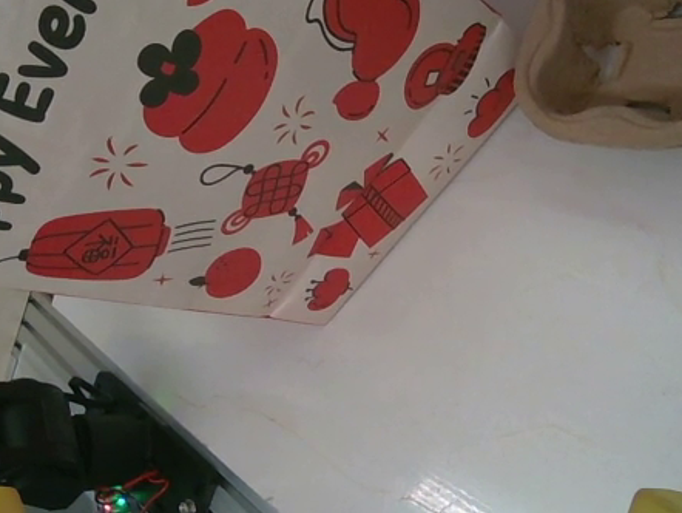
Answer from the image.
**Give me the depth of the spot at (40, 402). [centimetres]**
43.4

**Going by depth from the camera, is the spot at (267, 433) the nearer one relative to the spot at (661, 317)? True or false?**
False

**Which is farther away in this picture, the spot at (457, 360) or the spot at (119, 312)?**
spot at (119, 312)

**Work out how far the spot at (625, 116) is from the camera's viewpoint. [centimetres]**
26.9

